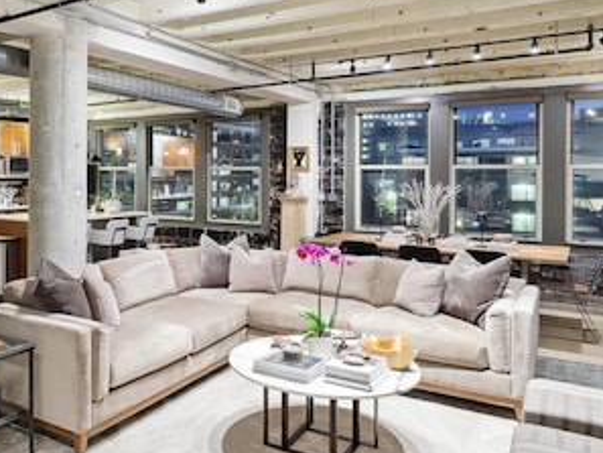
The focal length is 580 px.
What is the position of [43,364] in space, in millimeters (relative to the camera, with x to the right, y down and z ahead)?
(-1369, 739, 2937)

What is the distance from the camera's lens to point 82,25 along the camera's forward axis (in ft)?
13.7

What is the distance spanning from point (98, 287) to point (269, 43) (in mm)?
3430

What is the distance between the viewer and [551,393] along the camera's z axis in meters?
3.04

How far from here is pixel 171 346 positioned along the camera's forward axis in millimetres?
3567

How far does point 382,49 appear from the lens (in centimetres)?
640

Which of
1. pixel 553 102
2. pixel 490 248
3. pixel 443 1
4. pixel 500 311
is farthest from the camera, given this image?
pixel 553 102

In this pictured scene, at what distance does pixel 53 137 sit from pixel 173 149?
6.03m

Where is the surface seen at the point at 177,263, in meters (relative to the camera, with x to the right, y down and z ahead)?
(-1.05, 0.30, 4.82)

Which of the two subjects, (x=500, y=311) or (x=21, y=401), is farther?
(x=500, y=311)

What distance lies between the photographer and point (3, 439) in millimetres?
2987

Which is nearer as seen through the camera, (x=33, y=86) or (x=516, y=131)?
(x=33, y=86)

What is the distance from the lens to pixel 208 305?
4368mm

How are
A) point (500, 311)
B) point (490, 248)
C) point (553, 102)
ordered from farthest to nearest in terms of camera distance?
point (553, 102) → point (490, 248) → point (500, 311)

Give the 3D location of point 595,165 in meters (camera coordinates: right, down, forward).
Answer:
(3.39, -0.78, 7.94)

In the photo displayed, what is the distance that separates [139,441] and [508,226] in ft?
21.2

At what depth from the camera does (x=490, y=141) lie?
332 inches

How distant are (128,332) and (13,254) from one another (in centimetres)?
425

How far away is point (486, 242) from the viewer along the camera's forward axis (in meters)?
6.74

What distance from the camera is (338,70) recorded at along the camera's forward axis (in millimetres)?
7911

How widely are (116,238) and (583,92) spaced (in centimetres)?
598

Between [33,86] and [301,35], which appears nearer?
[33,86]

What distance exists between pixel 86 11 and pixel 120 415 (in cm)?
296
